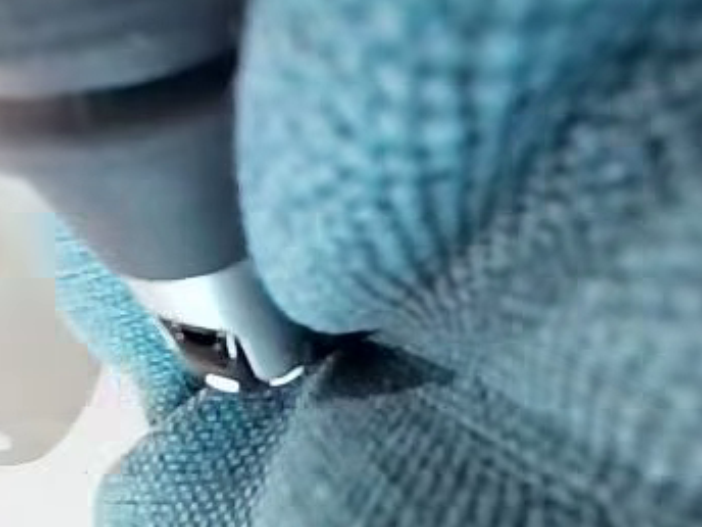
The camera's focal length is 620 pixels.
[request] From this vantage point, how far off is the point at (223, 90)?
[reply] Its depth is about 6.2 cm.
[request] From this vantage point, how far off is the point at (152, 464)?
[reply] Its depth is about 9.0 cm.
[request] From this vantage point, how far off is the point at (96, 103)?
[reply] Its depth is about 6.3 cm.
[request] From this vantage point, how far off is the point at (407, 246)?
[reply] Its depth is about 6.3 cm.
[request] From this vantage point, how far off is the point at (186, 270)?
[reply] Its depth is about 7.9 cm.
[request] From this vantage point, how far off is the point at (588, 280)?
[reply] Its depth is about 5.4 cm.
